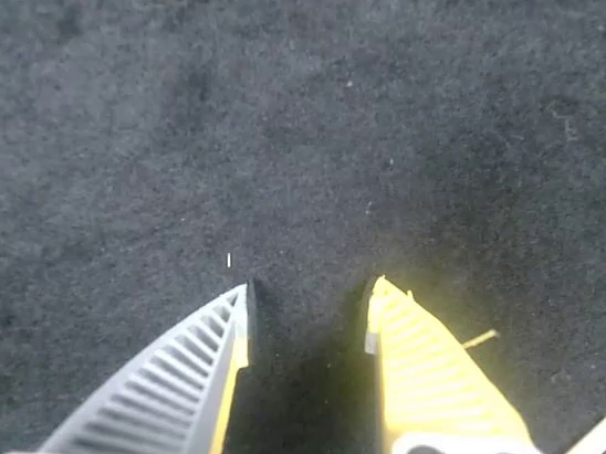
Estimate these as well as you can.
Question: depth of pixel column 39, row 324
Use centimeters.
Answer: 12.1 cm

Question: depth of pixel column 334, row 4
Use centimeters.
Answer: 11.0 cm

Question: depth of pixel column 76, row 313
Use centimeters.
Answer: 12.1 cm

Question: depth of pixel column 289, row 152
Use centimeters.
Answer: 11.7 cm

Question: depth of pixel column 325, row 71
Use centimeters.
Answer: 11.3 cm

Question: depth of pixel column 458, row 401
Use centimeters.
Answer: 8.4 cm

